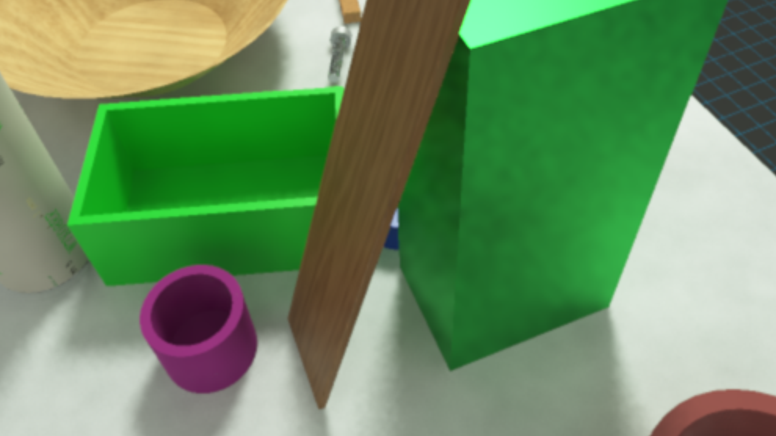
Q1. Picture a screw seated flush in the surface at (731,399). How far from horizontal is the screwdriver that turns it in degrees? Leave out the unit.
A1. 90

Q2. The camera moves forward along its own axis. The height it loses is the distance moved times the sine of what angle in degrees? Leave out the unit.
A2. 54

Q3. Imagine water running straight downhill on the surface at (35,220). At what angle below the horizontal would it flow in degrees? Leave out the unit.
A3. 90

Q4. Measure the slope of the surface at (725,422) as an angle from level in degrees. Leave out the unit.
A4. 90

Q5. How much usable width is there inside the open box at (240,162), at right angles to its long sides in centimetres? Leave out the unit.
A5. 7.2

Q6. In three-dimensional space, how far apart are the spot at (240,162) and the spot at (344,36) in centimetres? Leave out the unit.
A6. 12.1

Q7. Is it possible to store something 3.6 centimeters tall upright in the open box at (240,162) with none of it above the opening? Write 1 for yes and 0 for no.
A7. 1

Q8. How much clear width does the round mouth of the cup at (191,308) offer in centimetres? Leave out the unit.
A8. 3.7

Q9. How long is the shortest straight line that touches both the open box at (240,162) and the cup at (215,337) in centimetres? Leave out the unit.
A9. 1.8

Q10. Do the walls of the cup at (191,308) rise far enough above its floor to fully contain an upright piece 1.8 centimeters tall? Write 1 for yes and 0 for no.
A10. 1

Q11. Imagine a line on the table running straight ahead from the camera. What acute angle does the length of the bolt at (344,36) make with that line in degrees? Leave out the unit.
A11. 8

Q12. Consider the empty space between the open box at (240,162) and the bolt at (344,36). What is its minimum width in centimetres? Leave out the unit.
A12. 5.9

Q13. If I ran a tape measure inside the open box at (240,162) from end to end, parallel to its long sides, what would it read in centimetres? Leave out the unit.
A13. 12.4

